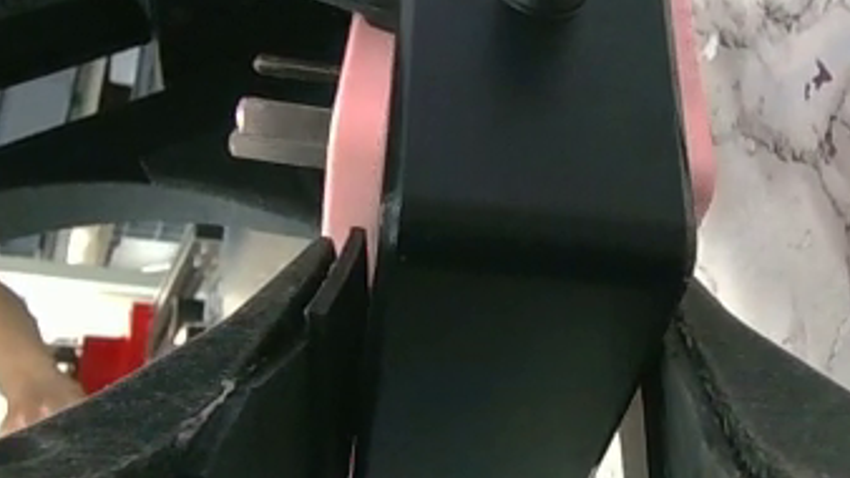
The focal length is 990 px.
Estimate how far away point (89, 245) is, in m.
2.237
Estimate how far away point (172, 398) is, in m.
0.086
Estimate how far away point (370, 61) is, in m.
0.154
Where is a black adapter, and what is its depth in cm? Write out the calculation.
Location: (539, 237)
Edge pixels: (380, 239), (690, 269)
Size in the image = √((690 - 380)² + (269 - 239)²) = 311 px
True size ≈ 3.0 cm
Depth = focal length × true size / size in the image = 990 × 3.0 / 311 = 9.5 cm
